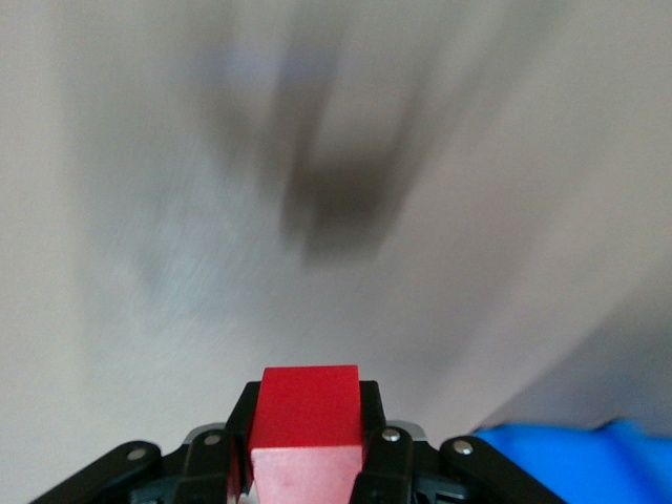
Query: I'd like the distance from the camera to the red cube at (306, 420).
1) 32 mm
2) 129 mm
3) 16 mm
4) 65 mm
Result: 2
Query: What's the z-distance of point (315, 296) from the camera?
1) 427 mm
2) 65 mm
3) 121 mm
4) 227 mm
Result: 4
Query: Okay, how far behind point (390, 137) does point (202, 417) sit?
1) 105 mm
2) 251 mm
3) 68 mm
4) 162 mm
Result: 1
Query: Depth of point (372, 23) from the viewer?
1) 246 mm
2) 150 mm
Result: 2
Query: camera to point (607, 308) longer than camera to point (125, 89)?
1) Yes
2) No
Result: 1
